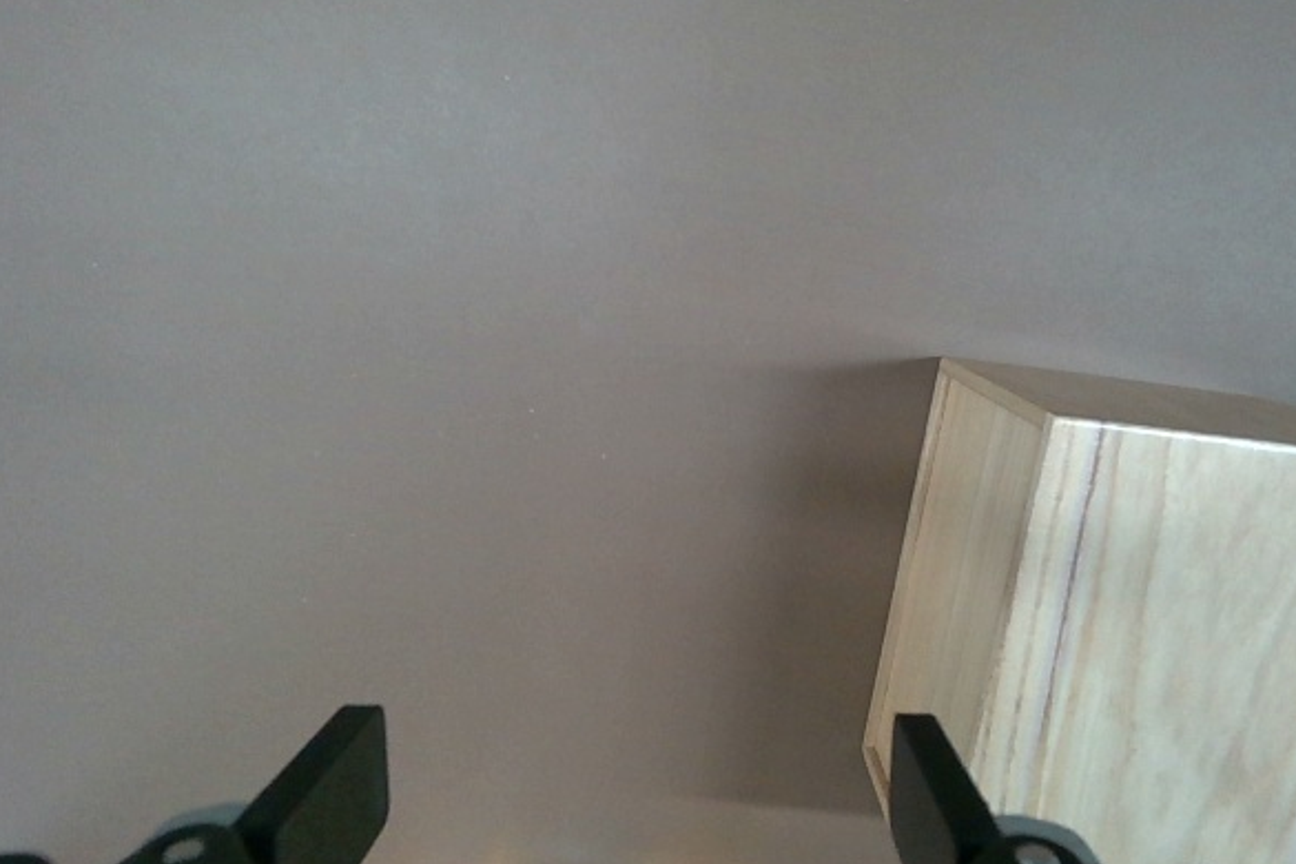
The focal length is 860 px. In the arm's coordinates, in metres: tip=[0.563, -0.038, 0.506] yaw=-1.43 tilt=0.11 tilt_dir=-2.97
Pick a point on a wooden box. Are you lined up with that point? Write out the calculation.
Wooden box: at (1142, 619)
Where the gripper would land: (677, 387)
Offset right in the image ≈ 0.265 m
Offset up in the image ≈ -0.108 m
Image right, in the arm's axes = (cos(yaw), sin(yaw)) = (cos(-1.43), sin(-1.43)) = (0.140, -0.990)
Image up, in the arm's axes = (-sin(yaw), cos(yaw)) = (0.990, 0.140)
Move = offset right × image right + offset up × image up = 0.265 × (0.140, -0.990) + (-0.108) × (0.990, 0.140) = (-0.070, -0.277) m
New position = tip + move = (0.563, -0.038) + (-0.070, -0.277) = (0.493, -0.315) m
Length of the move = √((-0.070)² + (-0.277)²) = 0.286 m
Lined up (within 0.02 m)? 0.286 ≥ 0.02, so no
